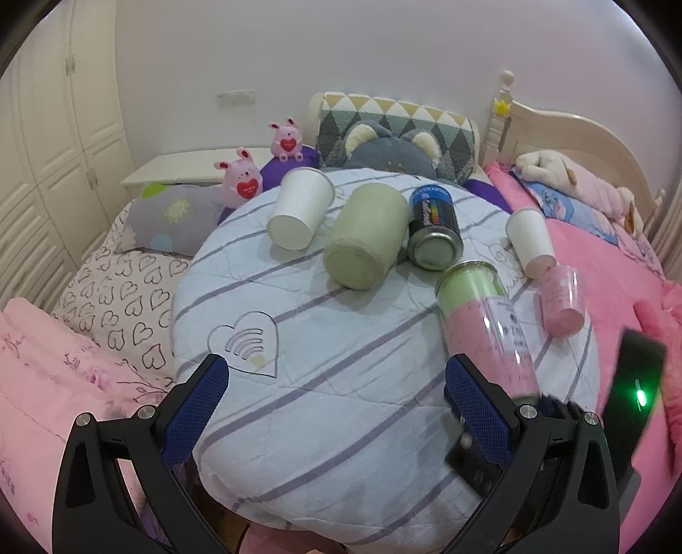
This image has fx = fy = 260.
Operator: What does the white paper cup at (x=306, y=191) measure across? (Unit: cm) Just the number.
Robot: 5.6
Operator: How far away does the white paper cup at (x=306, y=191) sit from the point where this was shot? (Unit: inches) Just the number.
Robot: 11.2
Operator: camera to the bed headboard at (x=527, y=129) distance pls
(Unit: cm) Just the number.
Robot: 83.5
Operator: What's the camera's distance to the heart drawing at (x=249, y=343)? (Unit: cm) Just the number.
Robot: 20.8
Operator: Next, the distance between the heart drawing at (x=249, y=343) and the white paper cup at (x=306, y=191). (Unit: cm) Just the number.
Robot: 17.5
